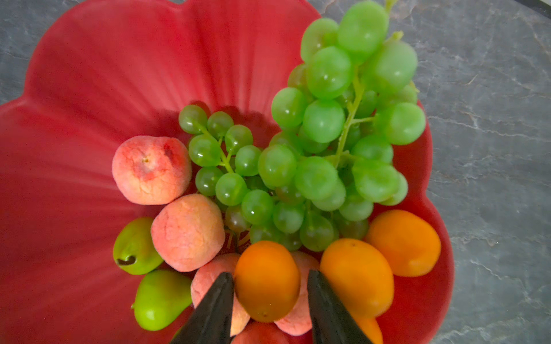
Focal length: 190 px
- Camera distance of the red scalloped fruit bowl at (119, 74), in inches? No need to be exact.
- It's 4 inches away.
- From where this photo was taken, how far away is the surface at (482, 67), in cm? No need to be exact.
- Around 17 centimeters.
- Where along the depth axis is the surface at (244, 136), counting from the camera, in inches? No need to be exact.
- 5 inches or so.
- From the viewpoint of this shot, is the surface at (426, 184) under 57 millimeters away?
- nope
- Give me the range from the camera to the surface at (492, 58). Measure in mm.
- Maybe 170 millimeters.
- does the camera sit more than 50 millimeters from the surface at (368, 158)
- yep
